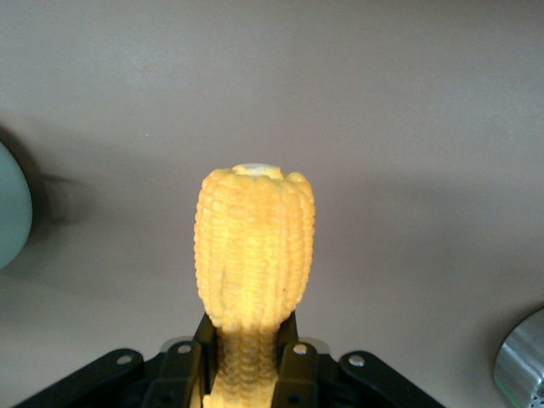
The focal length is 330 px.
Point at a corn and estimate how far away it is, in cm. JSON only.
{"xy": [253, 225], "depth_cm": 11.8}
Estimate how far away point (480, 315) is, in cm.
47.8
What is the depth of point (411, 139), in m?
0.419
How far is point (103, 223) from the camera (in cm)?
48.8
